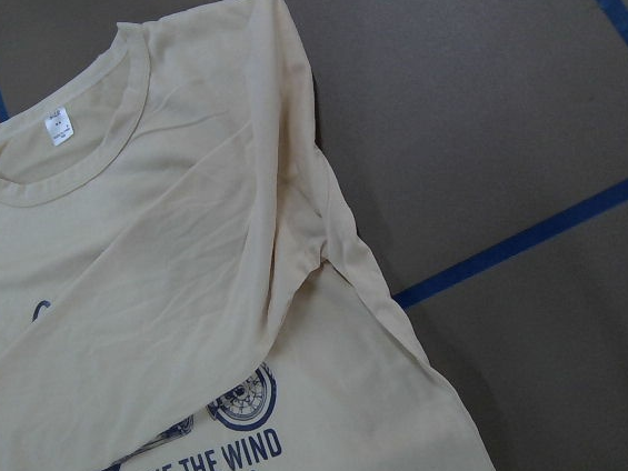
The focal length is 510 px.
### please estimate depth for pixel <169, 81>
About 37 centimeters.

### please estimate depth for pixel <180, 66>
About 36 centimeters.

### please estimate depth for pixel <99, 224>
About 38 centimeters.

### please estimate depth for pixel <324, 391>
About 31 centimeters.

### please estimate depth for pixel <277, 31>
About 31 centimeters.

